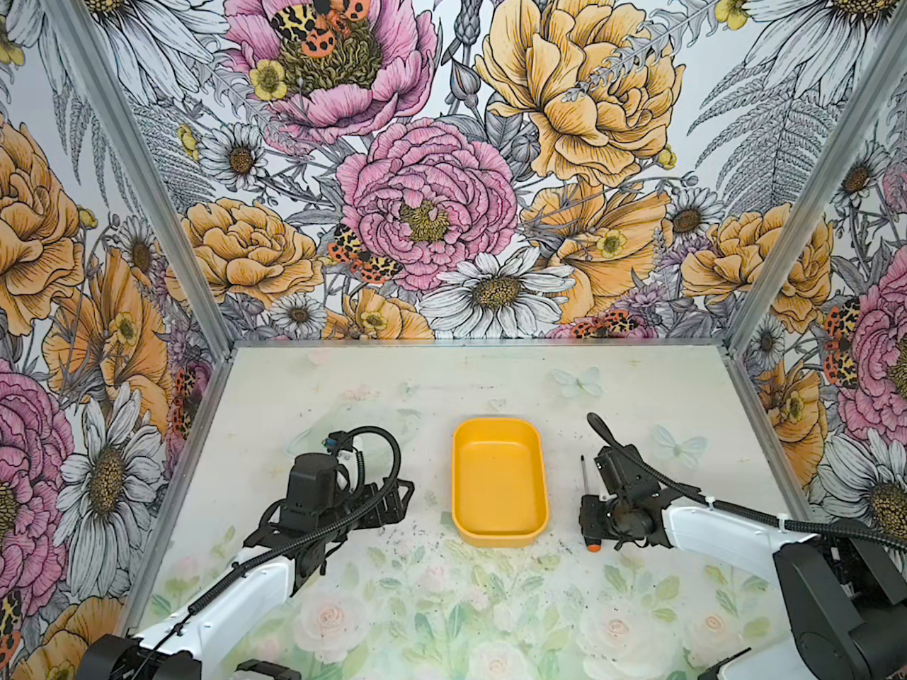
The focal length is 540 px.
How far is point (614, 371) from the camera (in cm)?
120.8
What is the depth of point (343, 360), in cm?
122.2
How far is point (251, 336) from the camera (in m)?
1.273
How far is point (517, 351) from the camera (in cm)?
125.7
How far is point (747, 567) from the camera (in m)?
0.559
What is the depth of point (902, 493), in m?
0.820
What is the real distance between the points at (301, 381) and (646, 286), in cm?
77.7
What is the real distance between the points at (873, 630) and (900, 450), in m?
0.506
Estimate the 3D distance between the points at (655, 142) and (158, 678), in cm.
101.4
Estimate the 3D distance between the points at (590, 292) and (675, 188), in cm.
27.0
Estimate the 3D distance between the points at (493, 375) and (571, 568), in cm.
45.7
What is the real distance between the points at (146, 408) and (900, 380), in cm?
125.3
